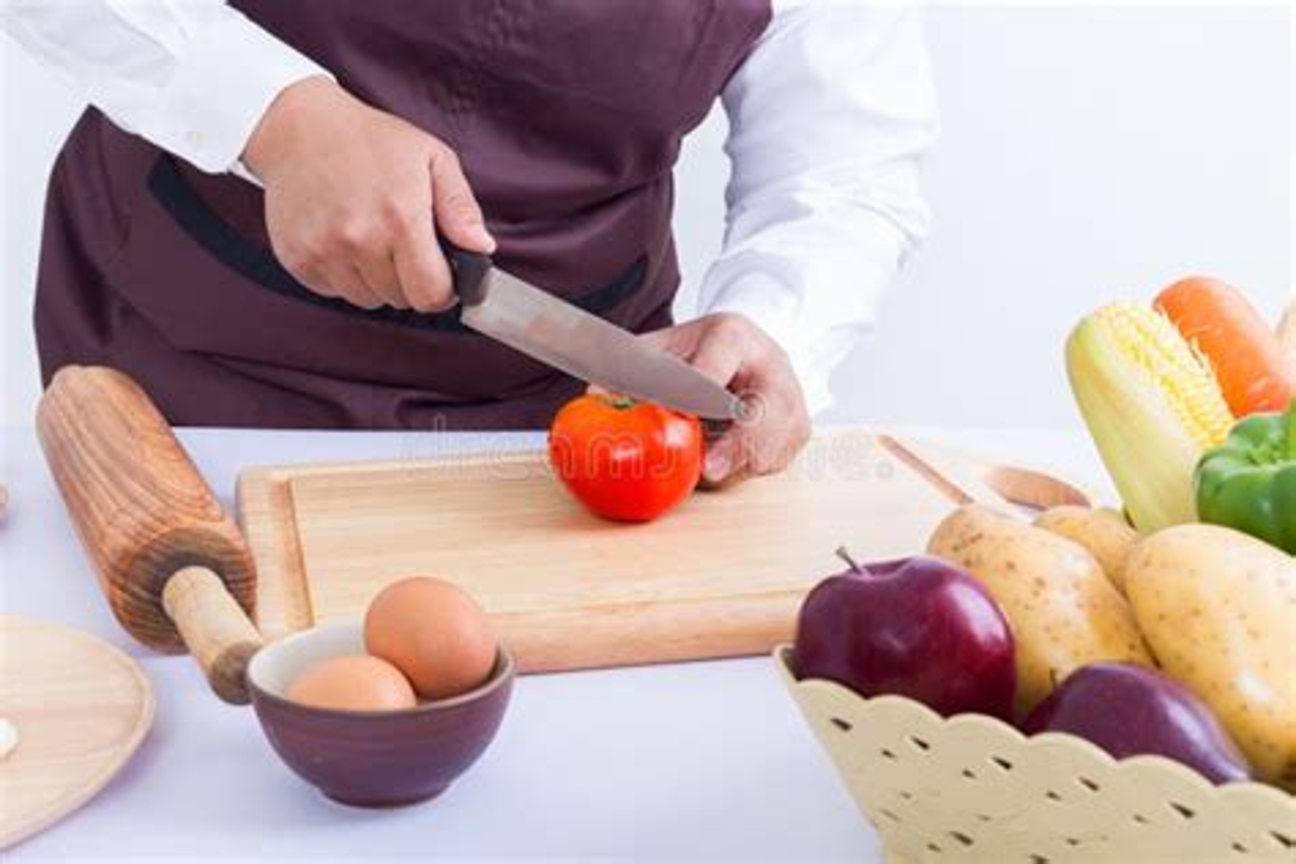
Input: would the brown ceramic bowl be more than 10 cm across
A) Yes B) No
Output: B
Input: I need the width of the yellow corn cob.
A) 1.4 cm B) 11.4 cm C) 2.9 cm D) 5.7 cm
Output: D
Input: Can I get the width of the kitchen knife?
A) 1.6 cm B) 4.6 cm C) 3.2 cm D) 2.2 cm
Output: C
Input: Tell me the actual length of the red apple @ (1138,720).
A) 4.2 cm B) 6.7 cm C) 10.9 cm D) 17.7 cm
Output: B
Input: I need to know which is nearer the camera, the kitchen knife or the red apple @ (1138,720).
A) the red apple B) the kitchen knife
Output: A
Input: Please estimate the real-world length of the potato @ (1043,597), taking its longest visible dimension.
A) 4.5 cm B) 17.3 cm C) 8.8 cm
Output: C
